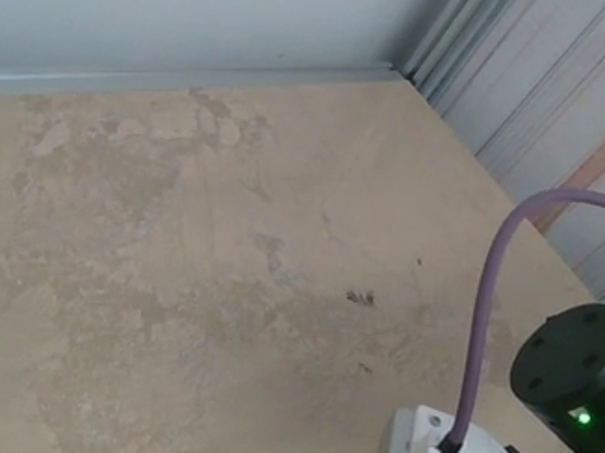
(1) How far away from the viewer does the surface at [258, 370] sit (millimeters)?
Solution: The camera is 522mm from the surface at [258, 370].
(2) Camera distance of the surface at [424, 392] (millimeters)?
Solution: It's roughly 589mm from the lens.
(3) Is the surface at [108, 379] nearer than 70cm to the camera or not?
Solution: Yes.
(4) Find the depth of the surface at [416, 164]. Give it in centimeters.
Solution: Looks like 82.4cm.
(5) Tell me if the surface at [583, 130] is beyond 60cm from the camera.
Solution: Yes.
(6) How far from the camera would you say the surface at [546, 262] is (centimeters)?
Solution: Around 81.7cm.
